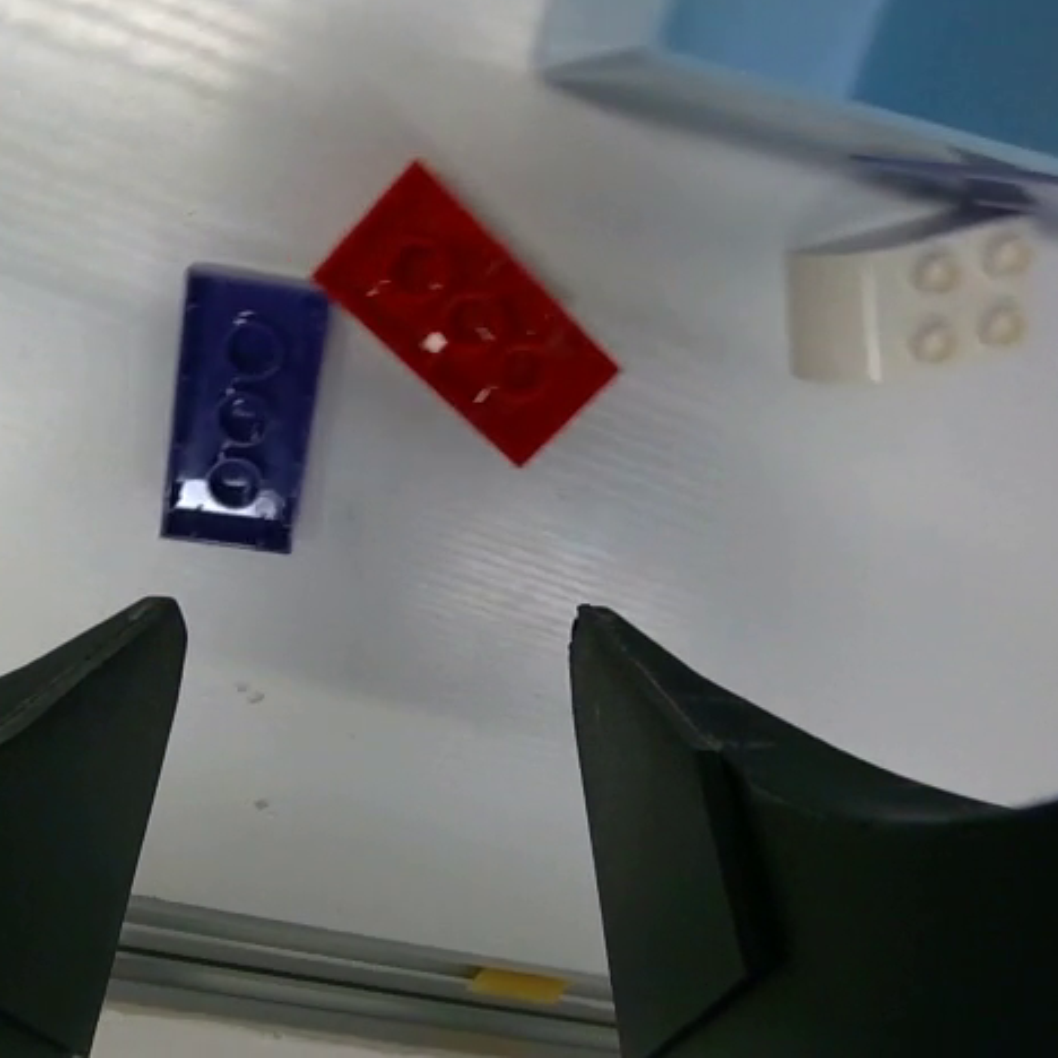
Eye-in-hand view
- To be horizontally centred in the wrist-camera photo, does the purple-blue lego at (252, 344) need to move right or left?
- right
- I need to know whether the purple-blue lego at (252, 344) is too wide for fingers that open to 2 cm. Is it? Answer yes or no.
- yes
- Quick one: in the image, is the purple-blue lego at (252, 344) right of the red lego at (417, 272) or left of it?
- left
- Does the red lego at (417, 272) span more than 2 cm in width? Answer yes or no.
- yes
